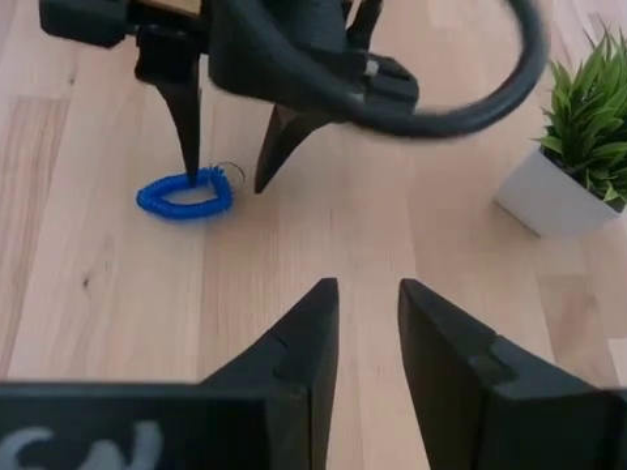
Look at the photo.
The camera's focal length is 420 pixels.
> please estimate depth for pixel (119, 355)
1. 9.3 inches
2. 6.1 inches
1
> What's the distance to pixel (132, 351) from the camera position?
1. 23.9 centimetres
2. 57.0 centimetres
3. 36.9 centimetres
1
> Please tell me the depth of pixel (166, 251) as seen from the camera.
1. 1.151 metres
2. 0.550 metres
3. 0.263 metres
3
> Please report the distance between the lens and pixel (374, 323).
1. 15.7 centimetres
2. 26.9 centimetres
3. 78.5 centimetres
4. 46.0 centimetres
2
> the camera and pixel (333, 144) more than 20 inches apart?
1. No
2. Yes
1
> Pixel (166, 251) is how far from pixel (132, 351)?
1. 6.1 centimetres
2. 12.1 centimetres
1
